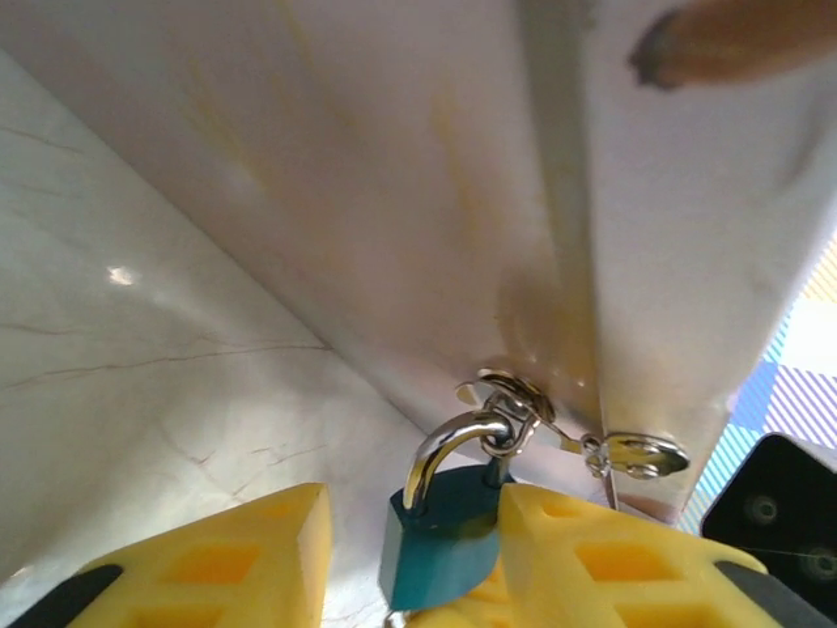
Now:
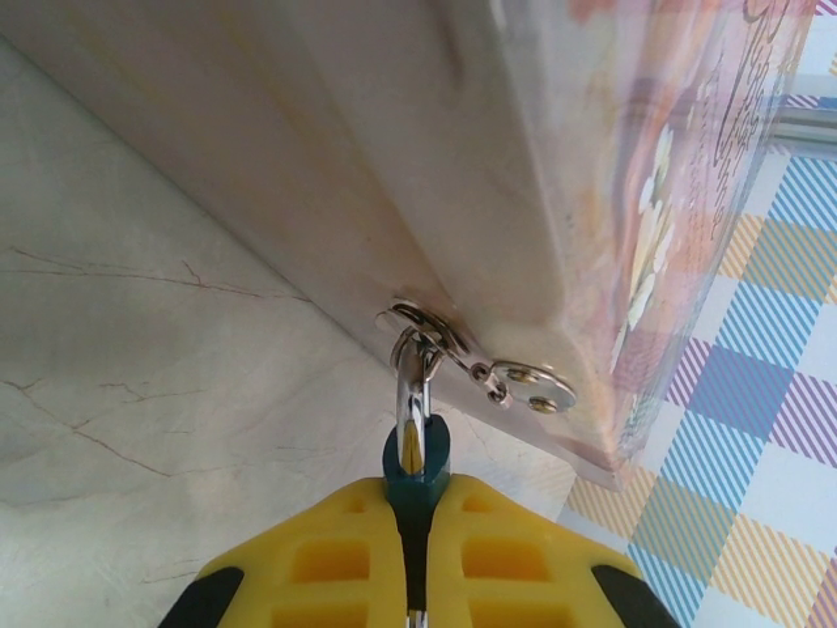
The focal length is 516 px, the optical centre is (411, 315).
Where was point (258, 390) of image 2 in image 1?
[362, 439]
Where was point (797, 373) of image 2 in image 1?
[780, 366]
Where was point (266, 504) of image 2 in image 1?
[364, 547]
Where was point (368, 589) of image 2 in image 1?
on the gripper
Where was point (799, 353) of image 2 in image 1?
[780, 347]
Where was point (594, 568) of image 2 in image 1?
on the gripper
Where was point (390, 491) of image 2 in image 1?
on the gripper
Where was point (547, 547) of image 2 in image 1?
on the gripper
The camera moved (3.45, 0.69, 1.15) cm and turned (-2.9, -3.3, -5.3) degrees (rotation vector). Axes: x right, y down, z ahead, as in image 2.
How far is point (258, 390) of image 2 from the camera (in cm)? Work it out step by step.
Same point in image 1: (362, 439)
Lens distortion: small
Without the rotation = (362, 439) rotated by (2.9, 3.3, 5.3) degrees = (382, 408)
Disparity in x = 382 - 258 = 124 px
Pixels from centre = 382 - 411 = -29 px
Depth = (focal length * move right - pixels from centre * move ahead) / disparity = (516 * 3.45 - (-29) * 1.15) / 124 = (1780.2 - (-33.35)) / 124 = 1813.55 / 124 = 14.6 cm
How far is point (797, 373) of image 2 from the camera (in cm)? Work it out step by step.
Same point in image 1: (780, 366)
Lens distortion: small
Without the rotation = (780, 366) rotated by (2.9, 3.3, 5.3) degrees = (819, 378)
Disparity in x = 819 - 797 = 22 px
Pixels from centre = 819 - 411 = 408 px
Depth = (focal length * move right - pixels from centre * move ahead) / disparity = (516 * 3.45 - 408 * 1.15) / 22 = (1780.2 - 469.2) / 22 = 1311 / 22 = 59.6 cm
